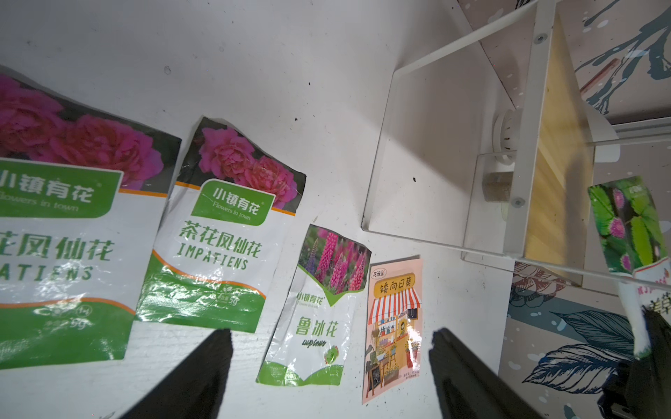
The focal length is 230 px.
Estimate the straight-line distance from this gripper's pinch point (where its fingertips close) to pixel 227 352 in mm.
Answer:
41

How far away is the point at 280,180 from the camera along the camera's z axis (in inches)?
8.68

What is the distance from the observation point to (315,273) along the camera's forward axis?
0.247 metres

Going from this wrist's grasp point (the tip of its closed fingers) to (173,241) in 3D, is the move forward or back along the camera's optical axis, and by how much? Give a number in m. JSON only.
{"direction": "forward", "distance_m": 0.078}

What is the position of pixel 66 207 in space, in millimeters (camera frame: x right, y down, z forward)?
(-159, 2, 141)

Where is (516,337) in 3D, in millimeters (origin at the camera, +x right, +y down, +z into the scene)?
(522, 350, 662)

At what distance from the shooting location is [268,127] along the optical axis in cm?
21.7

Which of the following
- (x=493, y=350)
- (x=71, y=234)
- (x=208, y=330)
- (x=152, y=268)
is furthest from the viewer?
(x=493, y=350)

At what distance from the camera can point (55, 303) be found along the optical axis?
14.1 centimetres

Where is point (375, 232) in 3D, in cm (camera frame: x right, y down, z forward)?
(5.6, 3.4, 30.3)

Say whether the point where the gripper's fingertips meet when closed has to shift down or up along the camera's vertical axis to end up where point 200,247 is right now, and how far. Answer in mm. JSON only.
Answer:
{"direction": "up", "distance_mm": 20}

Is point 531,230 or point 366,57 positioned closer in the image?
point 531,230

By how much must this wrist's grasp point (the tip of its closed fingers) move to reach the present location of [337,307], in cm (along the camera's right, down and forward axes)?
(0.7, 6.0, 17.6)

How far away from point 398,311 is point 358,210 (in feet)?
0.526

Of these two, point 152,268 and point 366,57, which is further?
point 366,57

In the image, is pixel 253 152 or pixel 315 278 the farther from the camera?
pixel 315 278

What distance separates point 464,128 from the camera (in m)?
0.447

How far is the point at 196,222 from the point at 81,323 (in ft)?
0.281

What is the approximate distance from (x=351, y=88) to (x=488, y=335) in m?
0.618

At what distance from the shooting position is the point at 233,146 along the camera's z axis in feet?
0.630

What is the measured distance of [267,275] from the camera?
0.723ft

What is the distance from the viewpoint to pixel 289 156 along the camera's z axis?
0.762ft

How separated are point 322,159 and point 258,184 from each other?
78 mm

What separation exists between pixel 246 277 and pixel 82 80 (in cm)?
16.7

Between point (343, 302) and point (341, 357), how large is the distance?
0.062 m

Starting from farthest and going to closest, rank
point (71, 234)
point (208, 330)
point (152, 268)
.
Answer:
1. point (208, 330)
2. point (152, 268)
3. point (71, 234)

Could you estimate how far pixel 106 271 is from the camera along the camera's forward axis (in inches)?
6.05
